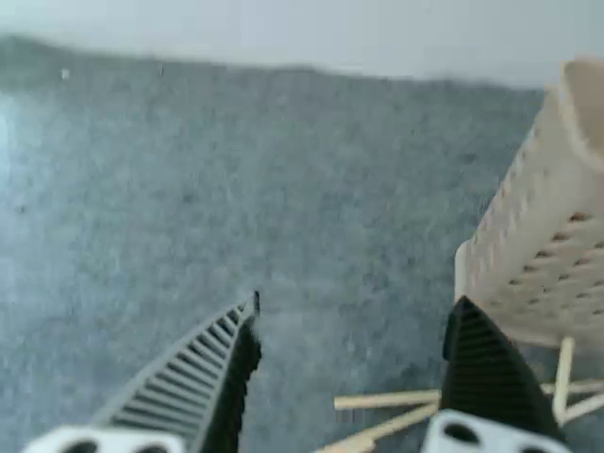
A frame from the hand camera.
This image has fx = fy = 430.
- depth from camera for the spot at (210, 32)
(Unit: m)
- Roughly 0.433 metres.
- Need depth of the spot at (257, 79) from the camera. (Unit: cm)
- Depth: 43.2 centimetres.
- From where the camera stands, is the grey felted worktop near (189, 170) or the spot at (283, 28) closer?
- The grey felted worktop near (189, 170) sits closer.
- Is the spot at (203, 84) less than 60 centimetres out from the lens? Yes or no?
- yes
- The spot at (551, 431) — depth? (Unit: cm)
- Around 7.3 centimetres.
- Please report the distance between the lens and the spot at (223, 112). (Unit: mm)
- Roughly 402 millimetres.
